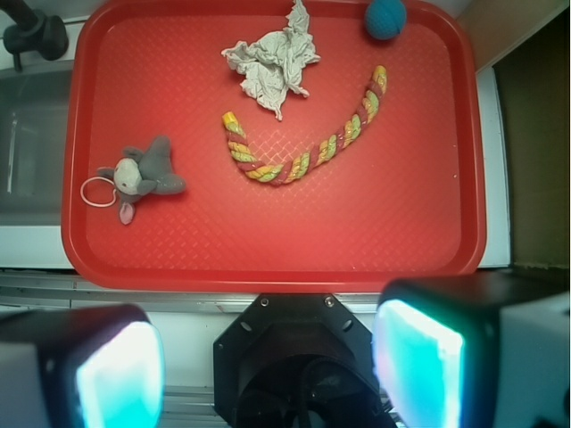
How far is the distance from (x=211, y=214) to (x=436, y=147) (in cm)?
23.2

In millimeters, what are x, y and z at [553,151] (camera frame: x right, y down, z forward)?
(256, -61, 240)

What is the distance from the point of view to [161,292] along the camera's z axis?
0.895ft

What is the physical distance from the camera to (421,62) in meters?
0.291

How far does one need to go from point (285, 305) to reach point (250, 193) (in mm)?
108

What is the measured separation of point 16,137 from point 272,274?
0.998ft

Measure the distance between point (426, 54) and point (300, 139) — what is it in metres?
0.163

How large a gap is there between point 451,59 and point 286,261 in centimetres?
27.3

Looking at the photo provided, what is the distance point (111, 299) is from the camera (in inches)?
10.65

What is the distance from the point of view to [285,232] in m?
0.279

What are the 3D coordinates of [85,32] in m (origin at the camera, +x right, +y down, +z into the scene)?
(-0.186, -0.186, 0.273)

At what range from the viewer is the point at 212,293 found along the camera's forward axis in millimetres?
274

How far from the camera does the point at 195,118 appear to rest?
0.928ft

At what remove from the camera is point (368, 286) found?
27.1 centimetres

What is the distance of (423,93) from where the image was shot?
0.950ft

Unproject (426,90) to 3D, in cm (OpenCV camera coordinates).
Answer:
(15.9, -13.0, 29.0)

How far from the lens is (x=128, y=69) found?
284 mm

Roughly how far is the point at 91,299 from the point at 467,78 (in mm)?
431
